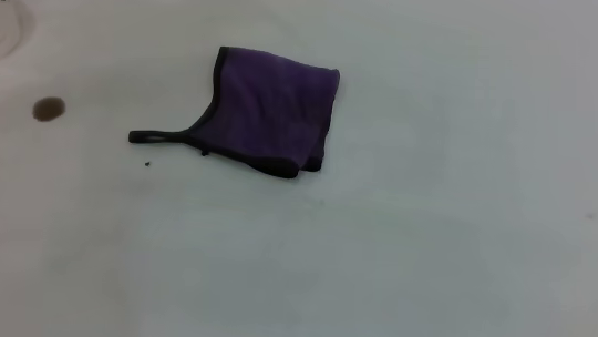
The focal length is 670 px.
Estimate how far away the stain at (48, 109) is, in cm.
58.6
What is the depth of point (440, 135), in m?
0.59
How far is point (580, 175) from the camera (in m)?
0.58
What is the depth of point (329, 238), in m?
0.54
